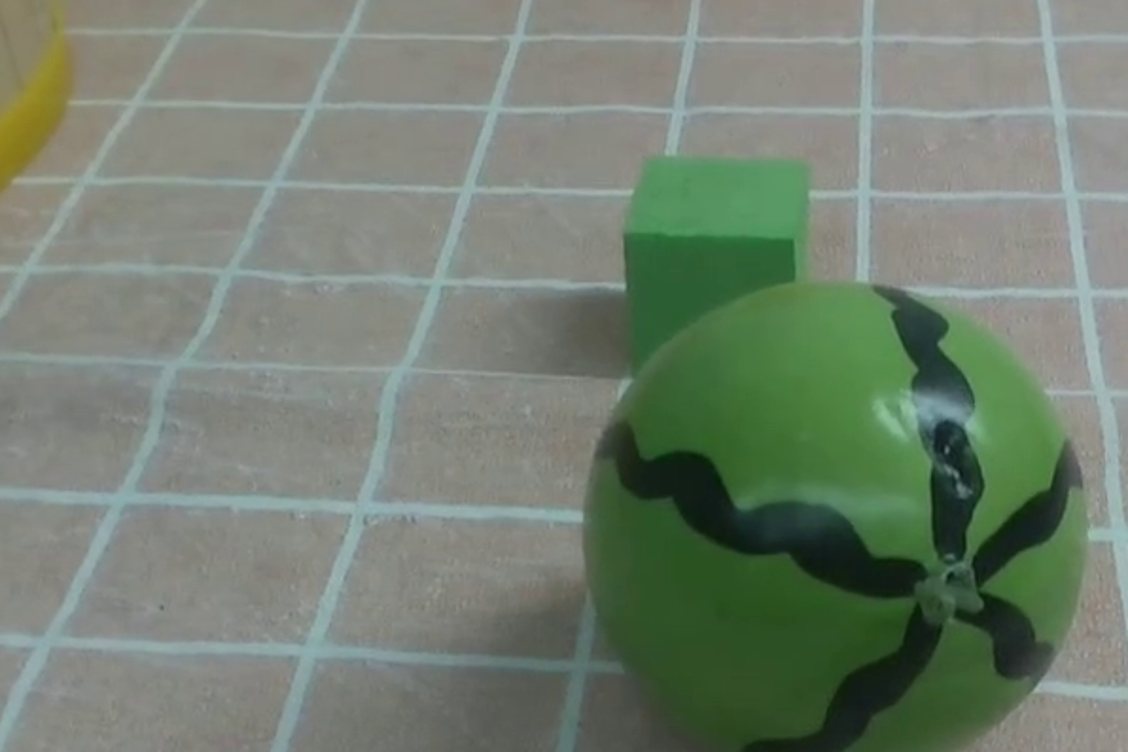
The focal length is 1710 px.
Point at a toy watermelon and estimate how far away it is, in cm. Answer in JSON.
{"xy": [831, 499], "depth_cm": 23.4}
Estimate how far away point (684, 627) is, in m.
0.248
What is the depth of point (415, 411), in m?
0.364
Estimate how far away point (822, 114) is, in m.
0.450
